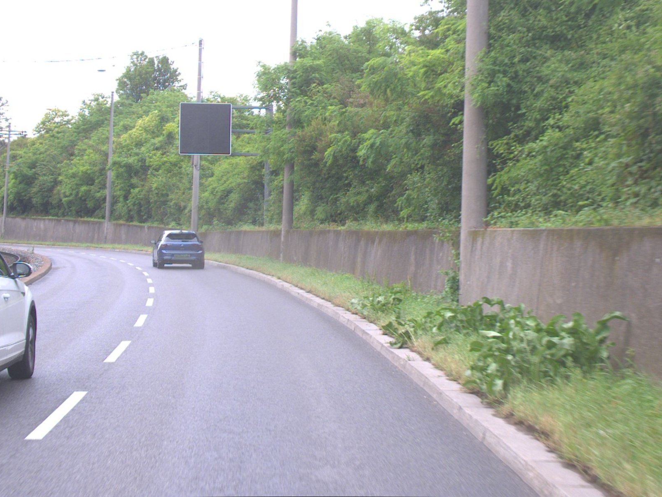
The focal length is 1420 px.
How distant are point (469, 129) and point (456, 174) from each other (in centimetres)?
488

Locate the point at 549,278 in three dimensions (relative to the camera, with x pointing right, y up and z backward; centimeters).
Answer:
(246, -33, -1597)

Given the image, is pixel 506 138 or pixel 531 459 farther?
pixel 506 138

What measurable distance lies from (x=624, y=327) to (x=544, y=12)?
9570 millimetres

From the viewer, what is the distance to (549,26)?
20738mm

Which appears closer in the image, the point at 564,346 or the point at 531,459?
the point at 531,459

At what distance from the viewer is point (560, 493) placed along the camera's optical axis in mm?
7918

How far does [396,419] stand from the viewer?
11.5 m

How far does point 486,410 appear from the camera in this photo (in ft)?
37.3

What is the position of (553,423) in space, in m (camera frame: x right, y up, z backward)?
(1.51, -1.18, -9.65)

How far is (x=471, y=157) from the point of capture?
79.4ft

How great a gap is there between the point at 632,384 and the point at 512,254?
6749mm

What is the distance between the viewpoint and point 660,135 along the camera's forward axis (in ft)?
51.3

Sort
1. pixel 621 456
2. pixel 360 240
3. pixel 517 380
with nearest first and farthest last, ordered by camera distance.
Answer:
pixel 621 456, pixel 517 380, pixel 360 240

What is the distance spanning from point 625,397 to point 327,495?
9.96 feet

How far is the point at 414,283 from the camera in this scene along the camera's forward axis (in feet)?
84.6

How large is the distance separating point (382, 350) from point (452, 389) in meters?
5.17

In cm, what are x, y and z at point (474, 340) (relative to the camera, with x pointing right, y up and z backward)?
(150, -95, -1477)

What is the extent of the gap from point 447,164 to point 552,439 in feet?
62.0

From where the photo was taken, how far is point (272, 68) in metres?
48.9

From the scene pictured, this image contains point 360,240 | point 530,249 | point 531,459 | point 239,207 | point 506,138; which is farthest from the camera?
point 239,207

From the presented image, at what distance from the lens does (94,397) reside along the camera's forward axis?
1275cm

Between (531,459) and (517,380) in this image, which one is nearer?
(531,459)
